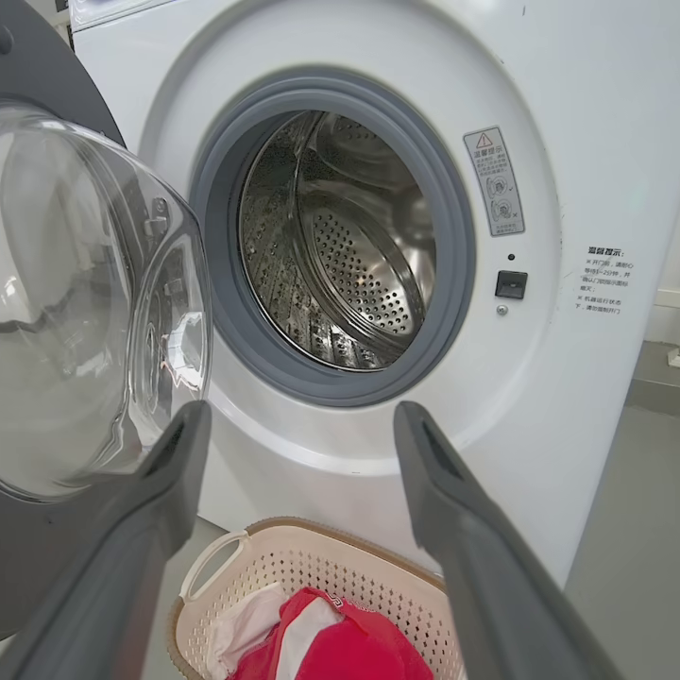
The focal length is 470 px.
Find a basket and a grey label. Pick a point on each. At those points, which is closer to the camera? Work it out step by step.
Basket: at (298, 553), depth ≈ 57.6 cm
Grey label: at (487, 147), depth ≈ 34.7 cm
Comparison: 34.7 < 57.6
Closer to the camera: grey label
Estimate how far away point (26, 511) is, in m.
0.27
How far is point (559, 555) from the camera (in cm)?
40.9
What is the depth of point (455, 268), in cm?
39.1
